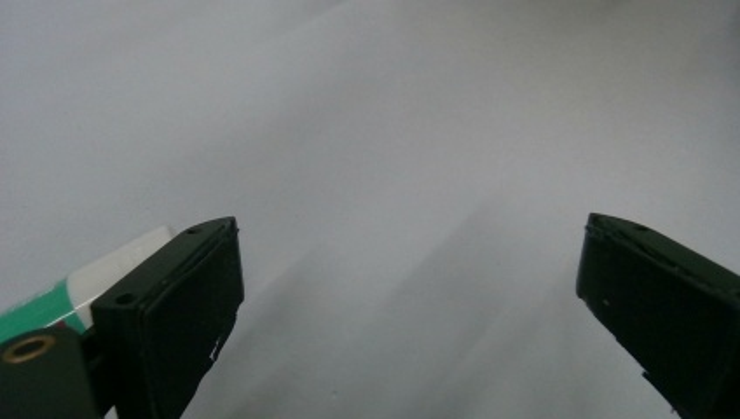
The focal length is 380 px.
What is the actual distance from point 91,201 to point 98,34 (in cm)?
8.8

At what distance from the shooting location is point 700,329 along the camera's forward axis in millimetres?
61

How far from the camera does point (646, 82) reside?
17.0 cm

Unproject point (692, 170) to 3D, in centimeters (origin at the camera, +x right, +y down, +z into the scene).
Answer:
(12.7, -1.6, 14.8)

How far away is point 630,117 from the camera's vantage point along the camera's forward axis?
160mm

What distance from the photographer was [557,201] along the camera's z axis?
13.9 centimetres

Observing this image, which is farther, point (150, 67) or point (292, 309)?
point (150, 67)

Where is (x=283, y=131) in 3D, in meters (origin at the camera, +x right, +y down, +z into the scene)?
(-0.034, -0.030, 0.147)

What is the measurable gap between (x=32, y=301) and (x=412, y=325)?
98mm

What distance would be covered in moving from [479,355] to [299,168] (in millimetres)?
87

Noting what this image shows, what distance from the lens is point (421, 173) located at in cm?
14.2

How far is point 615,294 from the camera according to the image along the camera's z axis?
0.08 m

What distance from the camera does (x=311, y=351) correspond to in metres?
0.11

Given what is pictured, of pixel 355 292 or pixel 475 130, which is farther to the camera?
pixel 475 130

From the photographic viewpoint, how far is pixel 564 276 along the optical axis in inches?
4.94

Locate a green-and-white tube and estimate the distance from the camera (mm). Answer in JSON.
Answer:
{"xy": [95, 281], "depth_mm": 92}

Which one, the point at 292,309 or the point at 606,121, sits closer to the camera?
the point at 292,309

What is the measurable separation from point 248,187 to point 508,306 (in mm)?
97
